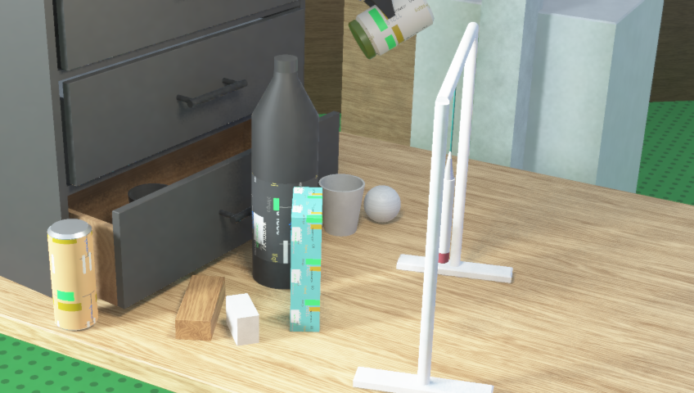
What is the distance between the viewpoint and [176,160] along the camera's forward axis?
1721mm

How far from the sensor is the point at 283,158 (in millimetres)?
1436

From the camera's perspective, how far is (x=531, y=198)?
1818 mm

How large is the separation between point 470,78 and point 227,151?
51.9 cm

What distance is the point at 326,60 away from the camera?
435.8cm

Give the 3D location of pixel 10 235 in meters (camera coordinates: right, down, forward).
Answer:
(-0.445, 0.051, 1.480)

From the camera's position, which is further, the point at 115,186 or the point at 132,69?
the point at 115,186

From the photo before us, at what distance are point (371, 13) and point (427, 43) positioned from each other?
3.282ft

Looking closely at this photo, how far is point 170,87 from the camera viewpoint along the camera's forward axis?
1.50 meters

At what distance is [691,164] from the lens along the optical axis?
160.25 inches

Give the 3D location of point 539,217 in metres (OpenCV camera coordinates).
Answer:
(0.302, 0.033, 1.752)

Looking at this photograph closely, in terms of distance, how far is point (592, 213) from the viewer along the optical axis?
177.2 centimetres

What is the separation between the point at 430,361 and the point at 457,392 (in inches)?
1.84

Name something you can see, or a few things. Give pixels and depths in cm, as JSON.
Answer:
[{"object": "ball", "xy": [381, 204], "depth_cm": 168.3}, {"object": "box", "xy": [305, 259], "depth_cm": 137.0}]

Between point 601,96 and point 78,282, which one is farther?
point 601,96

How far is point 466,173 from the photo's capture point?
1507 mm

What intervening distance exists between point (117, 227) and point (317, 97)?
306.8cm

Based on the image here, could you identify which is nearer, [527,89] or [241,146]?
[241,146]
